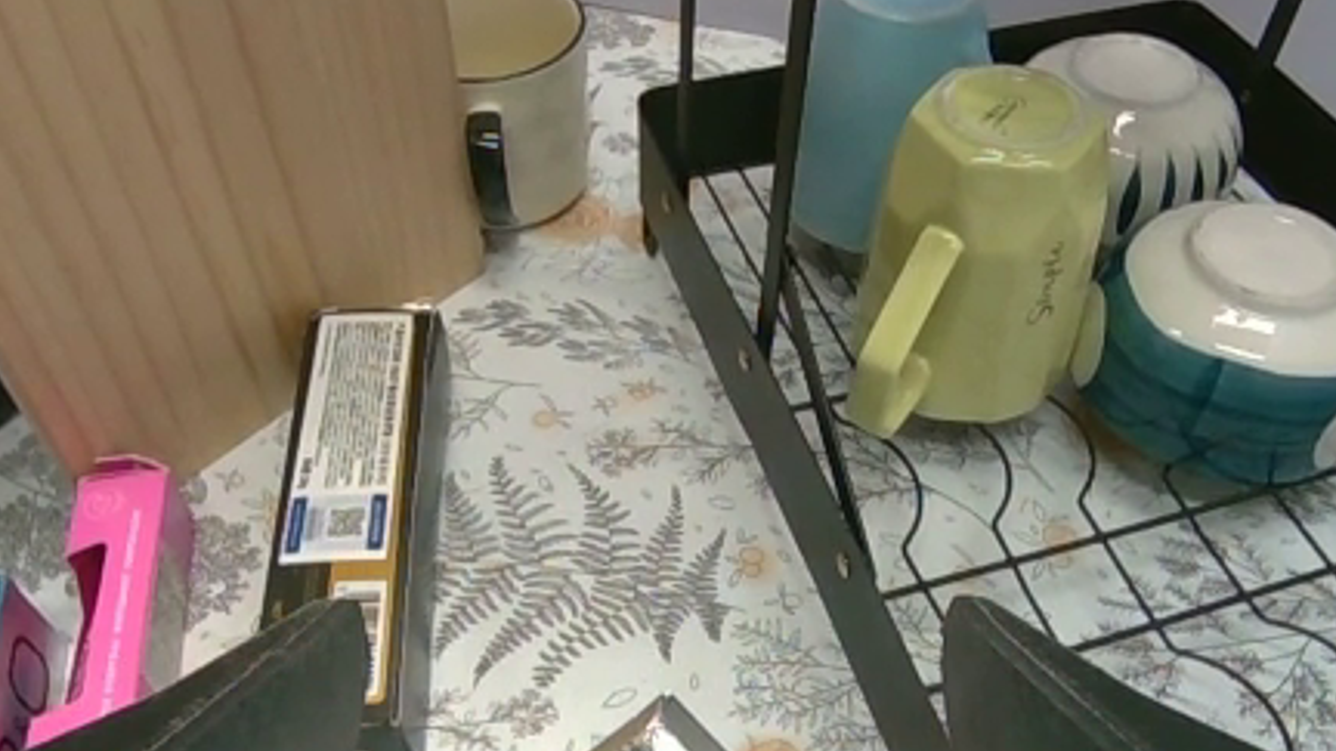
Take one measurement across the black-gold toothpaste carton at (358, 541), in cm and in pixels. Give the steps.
Physical span ≈ 5.3 cm
Opposite edges: (275, 536), (433, 546)
Apparent span = √((433 − 275)² + (546 − 536)²) = 158 px
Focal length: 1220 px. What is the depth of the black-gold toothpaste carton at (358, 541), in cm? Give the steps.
Distance = focal length × physical span ÷ apparent span = 1220 × 5.3 ÷ 158 = 40.9 cm
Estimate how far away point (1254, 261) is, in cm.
42.2
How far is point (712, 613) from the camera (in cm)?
43.8
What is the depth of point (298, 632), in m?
0.126
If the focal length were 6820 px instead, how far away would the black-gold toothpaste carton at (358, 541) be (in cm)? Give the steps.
Distance = focal length × physical span ÷ apparent span = 6820 × 5.3 ÷ 158 = 228.8 cm
